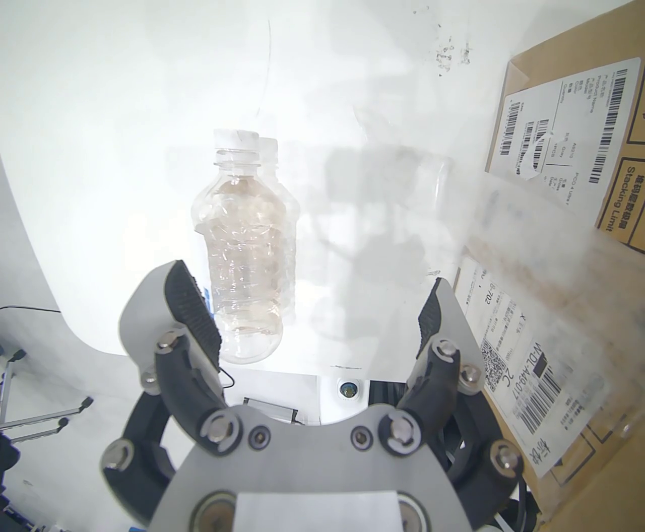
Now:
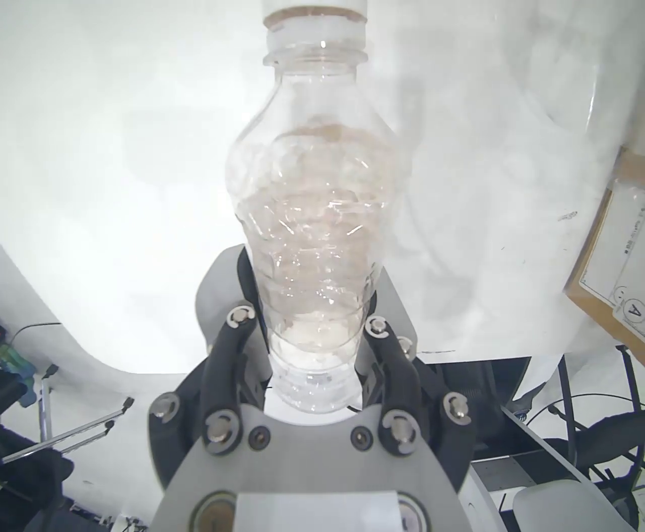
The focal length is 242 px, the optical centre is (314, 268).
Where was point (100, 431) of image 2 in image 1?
[51, 427]
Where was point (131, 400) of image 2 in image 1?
[90, 400]
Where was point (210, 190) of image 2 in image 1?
[190, 220]
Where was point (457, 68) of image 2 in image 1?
[346, 173]
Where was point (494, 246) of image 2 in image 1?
[380, 287]
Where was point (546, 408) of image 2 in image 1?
hidden
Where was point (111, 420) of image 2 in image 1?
[65, 417]
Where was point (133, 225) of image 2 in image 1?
[133, 234]
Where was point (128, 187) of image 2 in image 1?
[136, 208]
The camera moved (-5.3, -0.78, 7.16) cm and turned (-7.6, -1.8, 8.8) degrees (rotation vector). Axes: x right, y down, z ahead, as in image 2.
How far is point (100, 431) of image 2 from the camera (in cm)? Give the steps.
Same point in image 1: (51, 427)
Lens distortion: too large to triangulate
Depth ≈ 143.8 cm
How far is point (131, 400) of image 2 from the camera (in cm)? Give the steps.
Same point in image 1: (90, 400)
Lens distortion: too large to triangulate
Depth ≈ 136.5 cm
